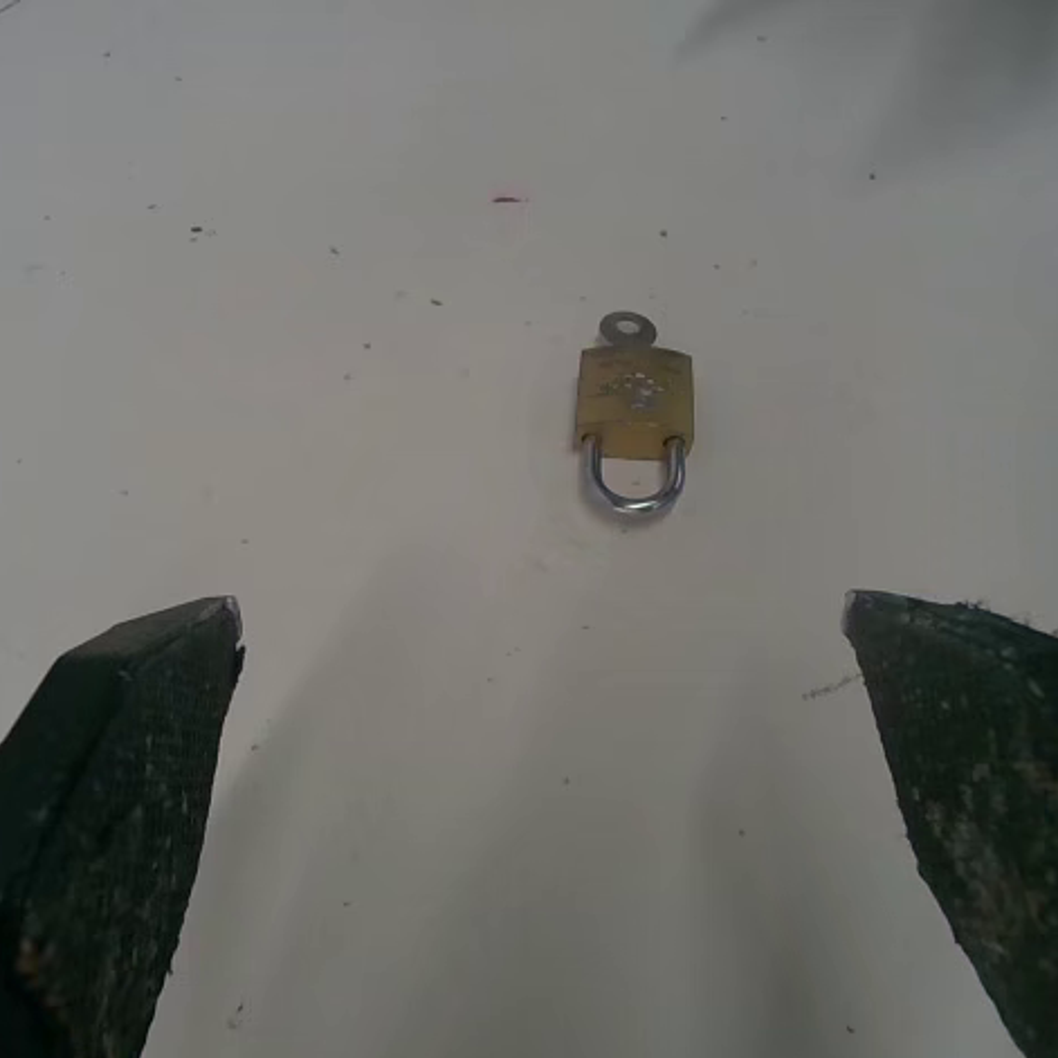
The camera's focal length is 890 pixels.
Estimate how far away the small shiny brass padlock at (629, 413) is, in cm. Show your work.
Real size ≈ 2.3 cm
Endpoints: (578, 413), (692, 413)
Size in the image = 692 - 578 = 114 px
Depth = focal length · real size / size in the image = 890 · 2.3 / 114 = 18.0 cm
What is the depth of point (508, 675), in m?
0.156
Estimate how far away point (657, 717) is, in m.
0.148
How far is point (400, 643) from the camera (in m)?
0.161
